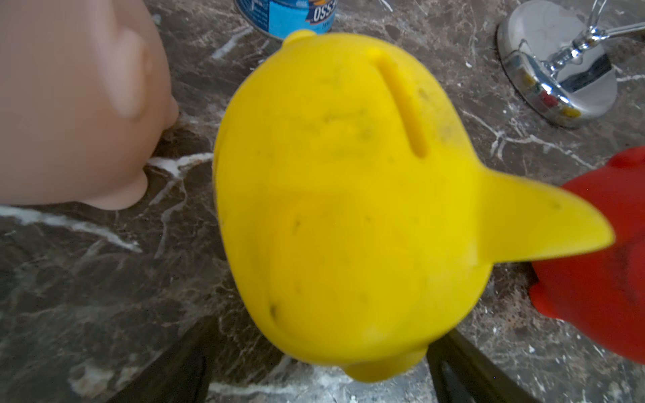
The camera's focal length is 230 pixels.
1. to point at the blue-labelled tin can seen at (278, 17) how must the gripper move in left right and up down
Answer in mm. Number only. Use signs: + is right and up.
-29, +125
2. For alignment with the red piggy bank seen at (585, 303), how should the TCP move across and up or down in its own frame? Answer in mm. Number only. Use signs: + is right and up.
+156, -22
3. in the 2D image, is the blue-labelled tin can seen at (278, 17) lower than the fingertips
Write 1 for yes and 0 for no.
0
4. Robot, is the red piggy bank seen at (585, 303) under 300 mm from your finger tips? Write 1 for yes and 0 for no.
1
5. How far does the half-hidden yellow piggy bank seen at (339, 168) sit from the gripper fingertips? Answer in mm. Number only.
70
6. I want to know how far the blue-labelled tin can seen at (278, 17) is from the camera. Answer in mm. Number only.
160
